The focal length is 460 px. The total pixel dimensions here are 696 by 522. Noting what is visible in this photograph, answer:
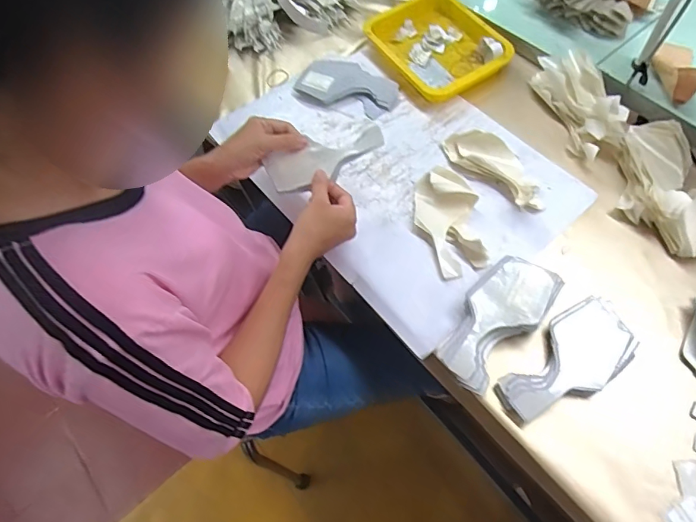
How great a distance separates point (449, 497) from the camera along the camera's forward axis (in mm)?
1174

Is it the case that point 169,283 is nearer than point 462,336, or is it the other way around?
point 169,283

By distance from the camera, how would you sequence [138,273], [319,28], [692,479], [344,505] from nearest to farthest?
[138,273], [692,479], [319,28], [344,505]

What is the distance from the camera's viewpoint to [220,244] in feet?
1.77

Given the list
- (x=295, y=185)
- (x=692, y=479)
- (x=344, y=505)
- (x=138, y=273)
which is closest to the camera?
(x=138, y=273)

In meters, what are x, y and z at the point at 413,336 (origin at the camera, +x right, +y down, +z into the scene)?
(0.095, 0.107, 0.648)

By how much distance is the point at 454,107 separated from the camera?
31.74 inches

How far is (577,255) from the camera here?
66.0 cm

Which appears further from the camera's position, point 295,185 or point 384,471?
point 384,471

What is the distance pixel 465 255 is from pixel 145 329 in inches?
17.79

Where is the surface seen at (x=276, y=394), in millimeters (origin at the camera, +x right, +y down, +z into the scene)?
(-108, 206, 728)

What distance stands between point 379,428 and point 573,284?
77.6 centimetres

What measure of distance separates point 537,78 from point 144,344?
775mm

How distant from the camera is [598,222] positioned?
0.68 m

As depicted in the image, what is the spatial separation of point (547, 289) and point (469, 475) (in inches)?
31.34

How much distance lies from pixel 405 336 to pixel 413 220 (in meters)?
0.18

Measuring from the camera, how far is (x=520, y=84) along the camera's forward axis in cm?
81.9

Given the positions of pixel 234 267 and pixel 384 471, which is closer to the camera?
pixel 234 267

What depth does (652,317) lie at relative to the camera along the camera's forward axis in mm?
599

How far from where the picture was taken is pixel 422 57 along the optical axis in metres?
0.88

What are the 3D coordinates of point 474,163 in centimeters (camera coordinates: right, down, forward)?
(20.6, -15.9, 73.3)

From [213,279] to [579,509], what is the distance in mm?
508

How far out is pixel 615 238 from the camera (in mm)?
662
